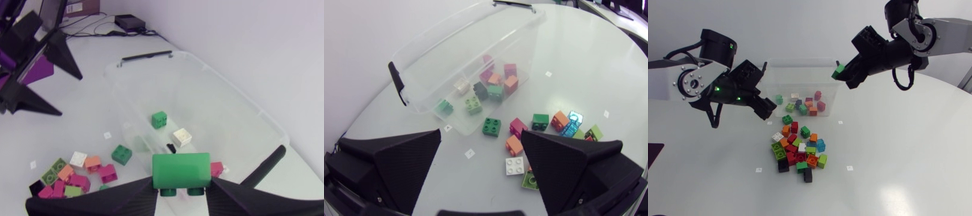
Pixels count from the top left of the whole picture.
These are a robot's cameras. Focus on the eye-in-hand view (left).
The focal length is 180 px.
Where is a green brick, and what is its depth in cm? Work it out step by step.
Position in the image: (181, 168)
Opposite edges: (152, 174), (211, 174)
Size in pixels = 211 - 152 = 59 px
Real size: about 3.2 cm
Distance = focal length * real size / size in pixels = 180 * 3.2 / 59 = 9.8 cm
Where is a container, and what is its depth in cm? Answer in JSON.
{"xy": [243, 106], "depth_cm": 29.4}
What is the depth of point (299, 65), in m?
0.412
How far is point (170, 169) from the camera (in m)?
0.096
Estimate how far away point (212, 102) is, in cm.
34.6
